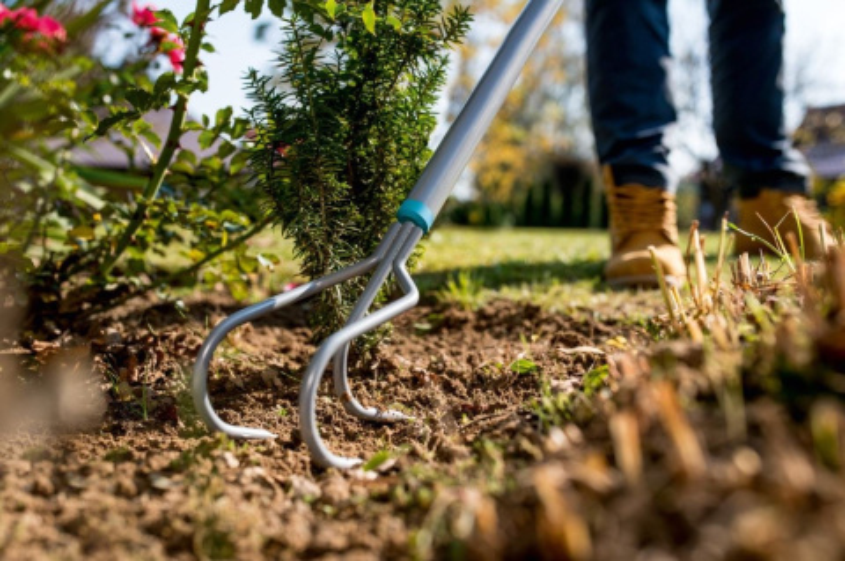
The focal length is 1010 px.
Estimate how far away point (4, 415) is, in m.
0.999
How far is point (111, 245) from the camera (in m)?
1.231
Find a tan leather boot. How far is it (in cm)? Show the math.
Location: (641, 234)
Edges: (632, 183), (650, 285)
Span in the image = sqrt((650 - 632)^2 + (285 - 183)^2) = 104 px
Real span: about 15.0 cm
Depth = focal length * real span / span in the image = 1010 * 15.0 / 104 = 145.7 cm
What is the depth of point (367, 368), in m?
1.116
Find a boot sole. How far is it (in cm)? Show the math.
Location: (643, 282)
Edges: (608, 282), (682, 280)
Span in the image = sqrt((682 - 608)^2 + (282 - 280)^2) = 74 px
Real span: about 10.4 cm
Depth = focal length * real span / span in the image = 1010 * 10.4 / 74 = 141.9 cm
